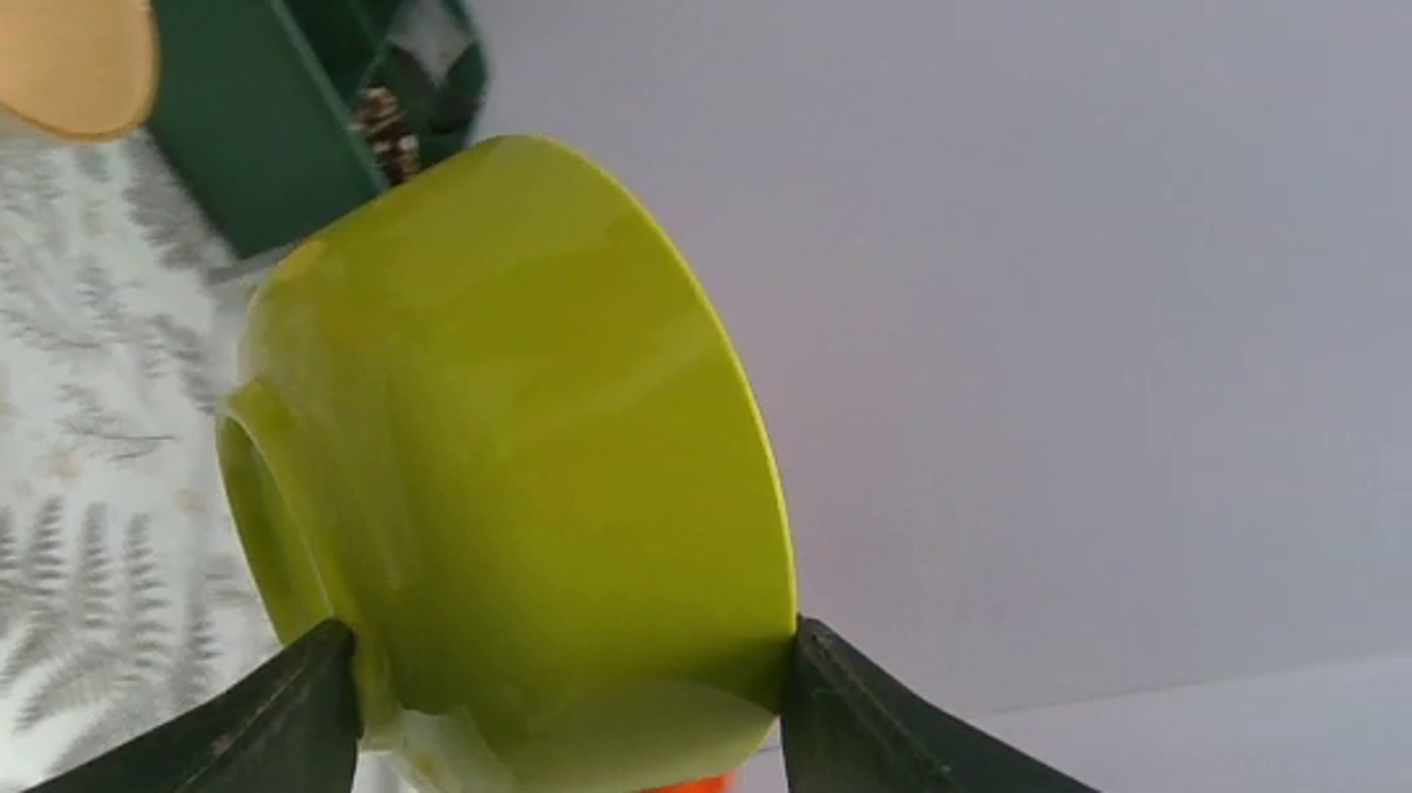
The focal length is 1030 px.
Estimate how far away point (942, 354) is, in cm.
66.9
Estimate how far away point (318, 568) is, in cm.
13.7
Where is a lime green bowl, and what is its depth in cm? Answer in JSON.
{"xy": [495, 451], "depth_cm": 12.2}
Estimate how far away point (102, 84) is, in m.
0.315
